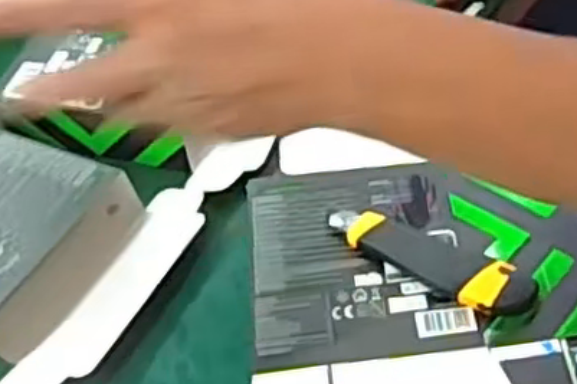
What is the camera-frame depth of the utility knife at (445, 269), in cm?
65.2
